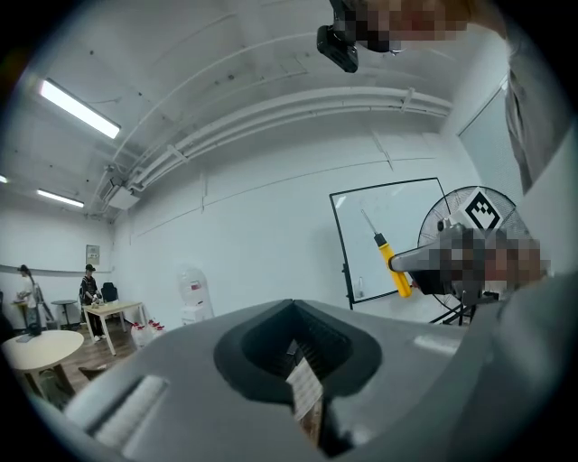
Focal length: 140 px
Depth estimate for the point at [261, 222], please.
The point at [261, 222] lies at roughly 1.454 metres from the camera.
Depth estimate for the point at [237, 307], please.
The point at [237, 307] lies at roughly 1.362 metres from the camera.
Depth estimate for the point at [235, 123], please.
The point at [235, 123] lies at roughly 1.199 metres from the camera.
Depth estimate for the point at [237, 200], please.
The point at [237, 200] lies at roughly 1.558 metres from the camera.
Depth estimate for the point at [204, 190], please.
The point at [204, 190] lies at roughly 1.694 metres from the camera.
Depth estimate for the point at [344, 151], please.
The point at [344, 151] lies at roughly 1.423 metres from the camera.
